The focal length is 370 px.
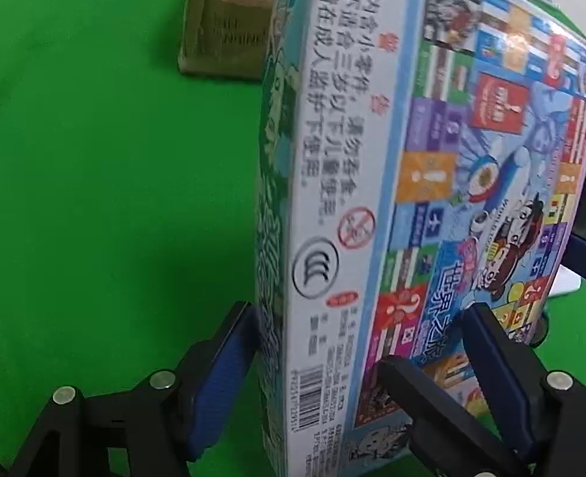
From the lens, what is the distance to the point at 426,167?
3.35 inches

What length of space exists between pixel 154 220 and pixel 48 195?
8.0cm

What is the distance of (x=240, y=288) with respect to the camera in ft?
0.602

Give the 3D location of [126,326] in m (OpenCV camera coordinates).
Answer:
(-0.084, 0.044, 0.167)

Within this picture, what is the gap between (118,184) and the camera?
0.662 ft

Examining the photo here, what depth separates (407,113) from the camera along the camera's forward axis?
0.078m

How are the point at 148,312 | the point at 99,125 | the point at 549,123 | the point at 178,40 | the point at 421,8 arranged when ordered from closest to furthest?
the point at 421,8
the point at 549,123
the point at 148,312
the point at 99,125
the point at 178,40

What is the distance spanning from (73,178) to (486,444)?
0.239 metres

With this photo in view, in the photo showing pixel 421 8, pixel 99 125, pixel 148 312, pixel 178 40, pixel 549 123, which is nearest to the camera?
pixel 421 8

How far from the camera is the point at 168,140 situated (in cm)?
22.1

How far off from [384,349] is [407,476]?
0.338 feet

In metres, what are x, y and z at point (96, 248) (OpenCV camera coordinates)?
(-0.109, 0.008, 0.182)

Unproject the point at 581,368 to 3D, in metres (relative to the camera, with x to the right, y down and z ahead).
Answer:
(0.193, 0.097, 0.184)

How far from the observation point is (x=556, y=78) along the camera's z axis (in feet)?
0.300

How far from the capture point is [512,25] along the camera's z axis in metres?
0.078

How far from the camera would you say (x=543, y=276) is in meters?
0.129

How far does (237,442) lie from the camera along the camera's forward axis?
0.151 m

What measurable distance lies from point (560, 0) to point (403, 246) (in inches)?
50.82

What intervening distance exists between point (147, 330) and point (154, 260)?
0.037 meters

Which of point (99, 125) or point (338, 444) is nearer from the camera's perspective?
point (338, 444)

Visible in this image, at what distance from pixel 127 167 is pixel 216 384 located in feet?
0.549

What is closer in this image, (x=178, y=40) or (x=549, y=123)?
(x=549, y=123)
